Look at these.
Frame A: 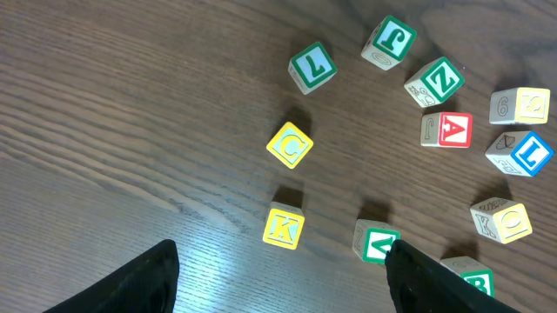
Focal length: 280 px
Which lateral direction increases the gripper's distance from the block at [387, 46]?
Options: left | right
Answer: left
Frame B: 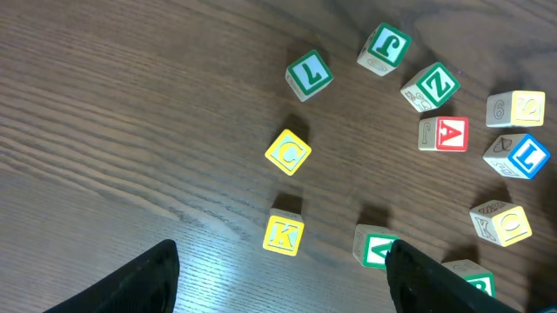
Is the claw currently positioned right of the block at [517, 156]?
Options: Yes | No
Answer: No
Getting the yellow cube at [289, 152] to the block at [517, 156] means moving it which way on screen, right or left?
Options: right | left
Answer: right
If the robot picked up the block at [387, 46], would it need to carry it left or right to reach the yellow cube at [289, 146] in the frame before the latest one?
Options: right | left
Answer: left
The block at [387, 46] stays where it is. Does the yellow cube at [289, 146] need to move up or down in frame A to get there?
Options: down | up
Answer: up
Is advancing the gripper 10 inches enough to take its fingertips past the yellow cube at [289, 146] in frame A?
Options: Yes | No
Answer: Yes
